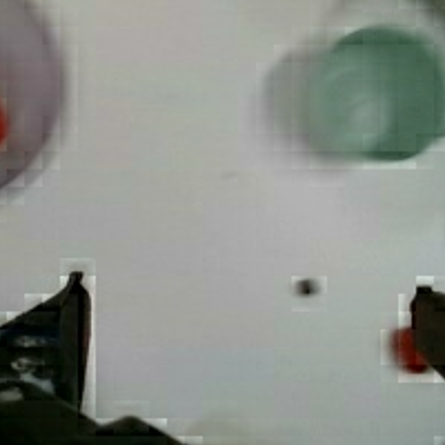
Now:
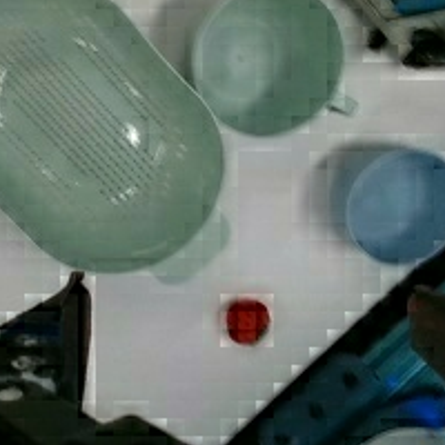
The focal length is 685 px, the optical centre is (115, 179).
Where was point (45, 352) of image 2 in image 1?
on the gripper
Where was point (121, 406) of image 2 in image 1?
out of view
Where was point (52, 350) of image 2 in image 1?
on the gripper
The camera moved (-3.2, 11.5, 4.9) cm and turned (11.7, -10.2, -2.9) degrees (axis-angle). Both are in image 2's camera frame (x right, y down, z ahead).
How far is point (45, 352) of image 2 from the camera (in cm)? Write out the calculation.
Same point in image 1: it moves with the camera, so can't triangulate
Depth by eye ≈ 11.8 cm
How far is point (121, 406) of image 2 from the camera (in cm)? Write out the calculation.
Same point in image 1: out of view, so can't triangulate
Depth by eye ≈ 57.3 cm
